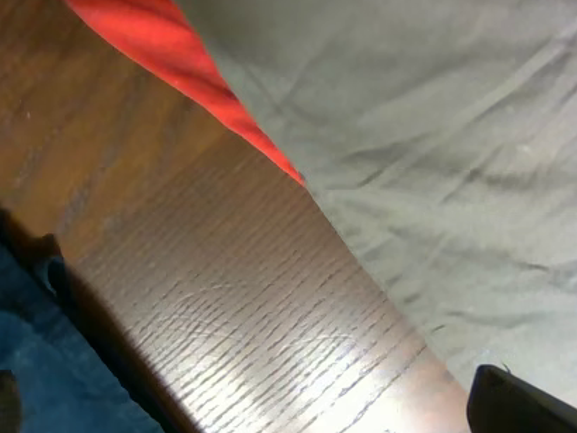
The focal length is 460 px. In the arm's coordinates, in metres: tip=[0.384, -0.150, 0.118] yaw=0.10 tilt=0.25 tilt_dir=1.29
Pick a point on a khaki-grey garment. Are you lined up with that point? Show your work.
Khaki-grey garment: pixel (474, 111)
Where the gripper would land: (217, 260)
Gap right in the picture ≈ 0.109 m
Gap up in the picture ≈ 0.067 m
Picture right, in the arm's axes = (cos(yaw), sin(yaw)) = (cos(0.10), sin(0.10)) = (0.995, 0.100)
Picture up, in the arm's axes = (-sin(yaw), cos(yaw)) = (-0.100, 0.995)
Move = gap right × picture right + gap up × picture up = 0.109 × (0.995, 0.100) + 0.067 × (-0.100, 0.995) = (0.102, 0.078) m
Target = tip + move = (0.384, -0.150) + (0.102, 0.078) = (0.486, -0.072) m
Length of the move = √(0.102² + 0.078²) = 0.128 m
Lined up (within 0.02 m)? 0.128 ≥ 0.02, so no
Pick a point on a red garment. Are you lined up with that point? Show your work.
Red garment: pixel (130, 14)
Where the gripper would land: (217, 260)
Gap right in the picture ≈ -0.035 m
Gap up in the picture ≈ 0.105 m
Picture right, in the arm's axes = (cos(yaw), sin(yaw)) = (cos(0.10), sin(0.10)) = (0.995, 0.100)
Picture up, in the arm's axes = (-sin(yaw), cos(yaw)) = (-0.100, 0.995)
Move = gap right × picture right + gap up × picture up = -0.035 × (0.995, 0.100) + 0.105 × (-0.100, 0.995) = (-0.045, 0.101) m
Target = tip + move = (0.384, -0.150) + (-0.045, 0.101) = (0.339, -0.049) m
Length of the move = √((-0.045)² + 0.101²) = 0.111 m
Lined up (within 0.02 m)? 0.111 ≥ 0.02, so no
